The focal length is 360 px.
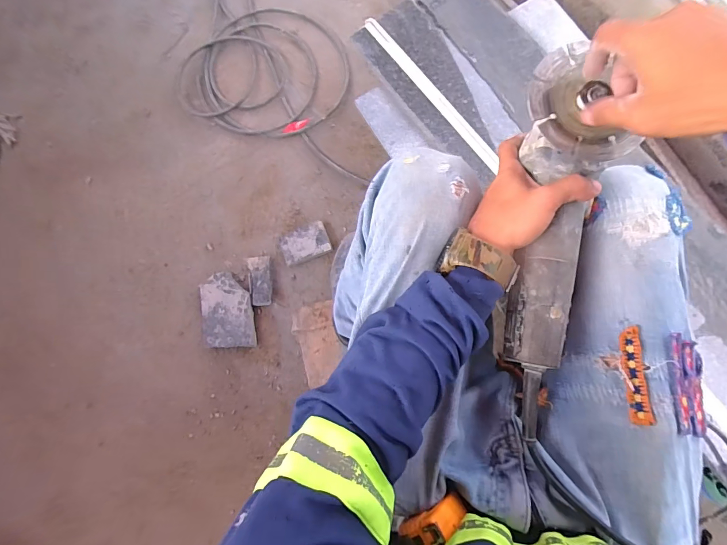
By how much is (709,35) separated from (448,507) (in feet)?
1.28

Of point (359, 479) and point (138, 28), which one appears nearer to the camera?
point (359, 479)

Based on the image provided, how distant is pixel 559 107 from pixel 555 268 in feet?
0.46

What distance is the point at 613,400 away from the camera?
1.087ft

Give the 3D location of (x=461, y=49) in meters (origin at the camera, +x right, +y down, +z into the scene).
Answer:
(0.188, -0.429, 0.691)

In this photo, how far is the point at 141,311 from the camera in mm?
854

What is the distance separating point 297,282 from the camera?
870 millimetres

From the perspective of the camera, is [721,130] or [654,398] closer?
[721,130]

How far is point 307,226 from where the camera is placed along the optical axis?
86.7 cm

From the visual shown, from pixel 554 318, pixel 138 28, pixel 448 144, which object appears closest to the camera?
pixel 554 318

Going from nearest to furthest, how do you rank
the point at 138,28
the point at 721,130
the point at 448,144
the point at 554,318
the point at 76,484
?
the point at 721,130 → the point at 554,318 → the point at 448,144 → the point at 76,484 → the point at 138,28

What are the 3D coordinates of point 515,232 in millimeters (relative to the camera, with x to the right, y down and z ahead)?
(131, -34, 310)

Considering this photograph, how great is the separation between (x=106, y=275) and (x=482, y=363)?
0.87 metres

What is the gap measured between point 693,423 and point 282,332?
709 mm

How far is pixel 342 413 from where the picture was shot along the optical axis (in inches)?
10.63

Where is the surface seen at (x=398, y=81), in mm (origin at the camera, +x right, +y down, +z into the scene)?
(67, -365, 690)

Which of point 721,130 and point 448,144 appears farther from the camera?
point 448,144

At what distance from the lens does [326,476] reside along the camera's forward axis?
0.800 feet

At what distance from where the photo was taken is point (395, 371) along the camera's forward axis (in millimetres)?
287

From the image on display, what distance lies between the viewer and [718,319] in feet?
1.89

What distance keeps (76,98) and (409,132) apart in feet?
2.97

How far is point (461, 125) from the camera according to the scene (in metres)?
0.66

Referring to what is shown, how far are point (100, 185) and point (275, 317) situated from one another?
1.879 ft
